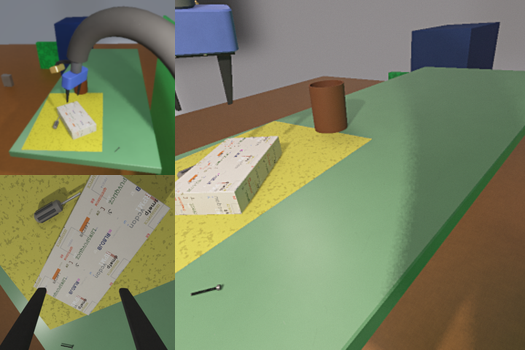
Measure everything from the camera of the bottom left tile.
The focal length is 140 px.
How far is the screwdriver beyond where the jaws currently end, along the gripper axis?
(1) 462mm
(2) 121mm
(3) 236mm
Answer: 2
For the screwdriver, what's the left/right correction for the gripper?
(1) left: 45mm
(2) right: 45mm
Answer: 1
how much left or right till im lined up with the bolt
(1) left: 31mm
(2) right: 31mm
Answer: 1
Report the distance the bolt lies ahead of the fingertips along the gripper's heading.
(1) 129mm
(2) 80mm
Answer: 2
